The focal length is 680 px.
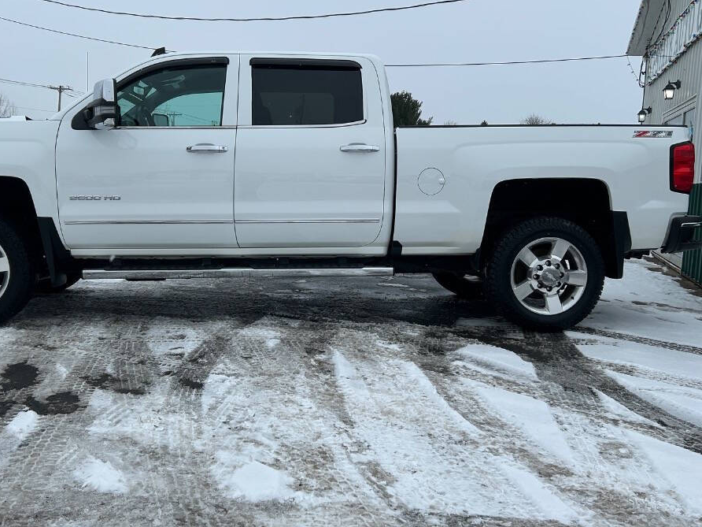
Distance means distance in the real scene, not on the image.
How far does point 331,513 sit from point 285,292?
4.50 metres

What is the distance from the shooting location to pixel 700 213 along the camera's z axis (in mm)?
9400

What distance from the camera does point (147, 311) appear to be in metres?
5.87

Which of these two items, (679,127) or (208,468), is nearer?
(208,468)

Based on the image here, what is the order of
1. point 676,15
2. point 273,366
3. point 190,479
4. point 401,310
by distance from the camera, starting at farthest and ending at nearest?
point 676,15 > point 401,310 > point 273,366 > point 190,479

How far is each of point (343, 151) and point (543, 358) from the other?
6.65 ft

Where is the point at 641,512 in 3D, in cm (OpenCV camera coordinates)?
(107, 92, 262)

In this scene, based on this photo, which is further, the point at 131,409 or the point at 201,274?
the point at 201,274

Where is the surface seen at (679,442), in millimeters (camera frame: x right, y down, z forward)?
(1540, 838, 3327)

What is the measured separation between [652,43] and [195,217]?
14.9 metres

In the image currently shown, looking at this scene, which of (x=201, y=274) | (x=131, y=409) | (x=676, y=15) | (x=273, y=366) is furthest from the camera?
(x=676, y=15)

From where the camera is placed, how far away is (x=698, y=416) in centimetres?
368

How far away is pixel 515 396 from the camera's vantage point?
153 inches

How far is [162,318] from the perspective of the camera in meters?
5.59

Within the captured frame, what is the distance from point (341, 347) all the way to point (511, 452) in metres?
1.86

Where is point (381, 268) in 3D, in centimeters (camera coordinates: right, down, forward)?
(23, 3, 527)

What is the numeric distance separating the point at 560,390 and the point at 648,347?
1.50 m

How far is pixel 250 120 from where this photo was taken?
5.09m

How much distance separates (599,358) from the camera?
4.75m

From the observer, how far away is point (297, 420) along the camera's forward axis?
3389 millimetres

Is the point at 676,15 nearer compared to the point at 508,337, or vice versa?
the point at 508,337

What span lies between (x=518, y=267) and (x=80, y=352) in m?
3.30

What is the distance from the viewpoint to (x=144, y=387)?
3831mm
